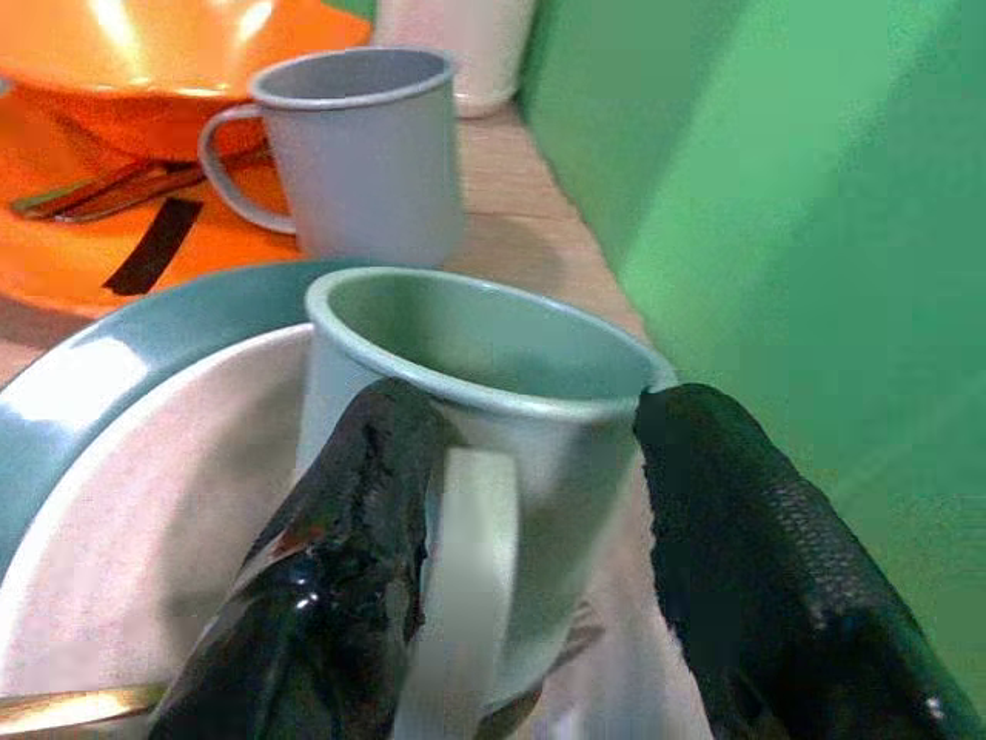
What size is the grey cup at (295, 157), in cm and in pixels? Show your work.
Actual size: about 10.9 cm
Edges: (201, 157), (456, 157)
Size in the image = 456 - 201 = 255 px
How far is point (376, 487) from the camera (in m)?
0.07
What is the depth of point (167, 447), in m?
0.16
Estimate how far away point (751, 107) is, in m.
0.23
